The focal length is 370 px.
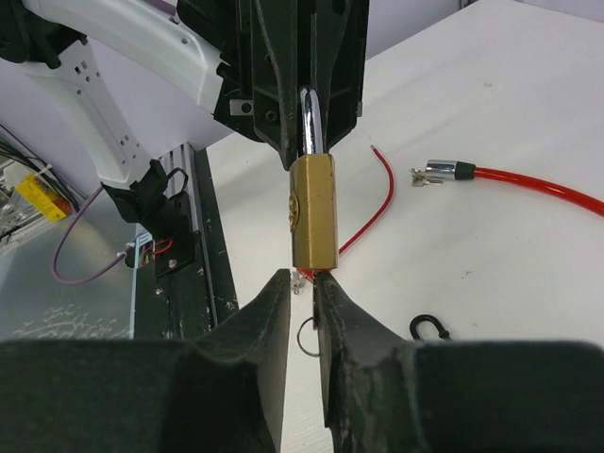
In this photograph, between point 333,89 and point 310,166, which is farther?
point 333,89

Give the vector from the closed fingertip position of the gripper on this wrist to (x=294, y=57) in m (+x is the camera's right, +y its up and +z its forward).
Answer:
(-0.004, 0.094, 0.010)

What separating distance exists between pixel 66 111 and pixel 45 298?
0.407m

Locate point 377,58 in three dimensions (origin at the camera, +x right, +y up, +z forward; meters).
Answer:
(0.154, 0.371, 0.789)

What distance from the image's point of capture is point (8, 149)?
2.505ft

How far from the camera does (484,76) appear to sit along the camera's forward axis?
60.9cm

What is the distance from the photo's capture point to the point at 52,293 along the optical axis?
672mm

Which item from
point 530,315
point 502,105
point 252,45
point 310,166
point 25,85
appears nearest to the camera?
point 310,166

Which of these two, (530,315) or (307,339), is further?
(307,339)

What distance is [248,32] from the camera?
0.197 metres

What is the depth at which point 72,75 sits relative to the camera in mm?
391

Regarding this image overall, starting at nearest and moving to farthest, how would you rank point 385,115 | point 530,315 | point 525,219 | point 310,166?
point 310,166, point 530,315, point 525,219, point 385,115

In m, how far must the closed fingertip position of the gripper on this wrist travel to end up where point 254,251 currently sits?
0.406

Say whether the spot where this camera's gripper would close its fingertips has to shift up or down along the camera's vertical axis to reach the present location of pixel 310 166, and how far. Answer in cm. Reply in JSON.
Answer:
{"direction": "up", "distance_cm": 4.0}

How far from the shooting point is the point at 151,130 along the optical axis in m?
0.835

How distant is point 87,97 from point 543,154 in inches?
21.92

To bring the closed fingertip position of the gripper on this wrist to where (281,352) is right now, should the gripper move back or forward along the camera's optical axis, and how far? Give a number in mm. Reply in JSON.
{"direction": "back", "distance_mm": 50}

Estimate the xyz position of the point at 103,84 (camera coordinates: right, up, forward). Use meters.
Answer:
(-0.240, 0.174, 0.434)

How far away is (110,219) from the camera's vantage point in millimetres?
768

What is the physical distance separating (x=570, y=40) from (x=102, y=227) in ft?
3.000

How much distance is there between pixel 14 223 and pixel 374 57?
0.978m

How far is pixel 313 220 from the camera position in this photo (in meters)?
0.123

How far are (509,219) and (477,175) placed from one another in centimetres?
7.7

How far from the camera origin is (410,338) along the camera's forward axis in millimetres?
378

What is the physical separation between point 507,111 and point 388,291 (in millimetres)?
337

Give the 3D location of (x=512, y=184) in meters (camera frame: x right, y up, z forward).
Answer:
(0.256, 0.057, 0.452)

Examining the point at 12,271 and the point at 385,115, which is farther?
the point at 12,271
